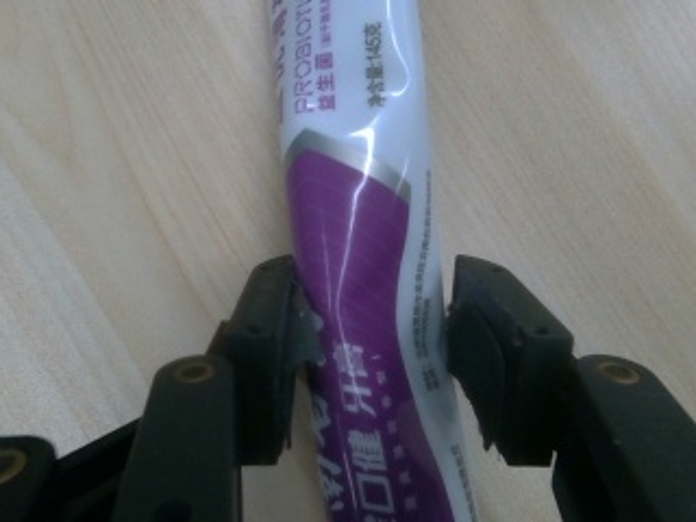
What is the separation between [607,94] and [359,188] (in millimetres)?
94

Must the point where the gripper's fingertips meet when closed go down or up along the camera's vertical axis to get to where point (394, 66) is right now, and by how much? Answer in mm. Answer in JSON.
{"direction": "up", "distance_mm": 42}

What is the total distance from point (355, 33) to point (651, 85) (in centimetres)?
9.9

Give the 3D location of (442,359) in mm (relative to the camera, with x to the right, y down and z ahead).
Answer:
(17, 18, 88)

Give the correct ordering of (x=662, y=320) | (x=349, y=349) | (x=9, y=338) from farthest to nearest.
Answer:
(x=662, y=320)
(x=9, y=338)
(x=349, y=349)

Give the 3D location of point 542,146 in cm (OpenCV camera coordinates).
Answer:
(5.3, -3.1, 13.0)

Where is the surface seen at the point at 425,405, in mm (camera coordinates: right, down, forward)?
(13, 25, 83)

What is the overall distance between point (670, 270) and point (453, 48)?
0.277 ft

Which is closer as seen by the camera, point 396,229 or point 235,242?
point 396,229

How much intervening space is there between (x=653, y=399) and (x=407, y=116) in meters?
0.057

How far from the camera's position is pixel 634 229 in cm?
13.1

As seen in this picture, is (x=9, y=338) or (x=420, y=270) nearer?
(x=420, y=270)

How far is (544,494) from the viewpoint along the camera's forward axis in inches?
4.68

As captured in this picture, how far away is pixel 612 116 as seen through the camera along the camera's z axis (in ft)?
0.439

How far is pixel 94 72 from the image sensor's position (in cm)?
11.7

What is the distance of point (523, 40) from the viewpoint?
13.3cm

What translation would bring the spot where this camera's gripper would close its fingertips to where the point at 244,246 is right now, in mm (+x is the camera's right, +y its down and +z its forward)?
(-31, -10, 4)

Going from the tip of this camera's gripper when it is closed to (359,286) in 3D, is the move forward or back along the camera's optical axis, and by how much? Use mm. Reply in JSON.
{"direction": "back", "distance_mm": 31}

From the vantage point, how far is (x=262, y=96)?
122 millimetres

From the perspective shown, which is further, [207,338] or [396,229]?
[207,338]

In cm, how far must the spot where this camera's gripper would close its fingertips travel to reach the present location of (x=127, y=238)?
6.0

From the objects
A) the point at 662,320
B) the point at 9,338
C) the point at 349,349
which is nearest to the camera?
the point at 349,349

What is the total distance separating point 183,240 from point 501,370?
0.260 feet

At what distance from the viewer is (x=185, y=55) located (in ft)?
0.396

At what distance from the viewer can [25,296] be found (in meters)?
0.109

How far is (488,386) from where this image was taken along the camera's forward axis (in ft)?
0.254

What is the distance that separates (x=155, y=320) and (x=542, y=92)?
11.9 centimetres
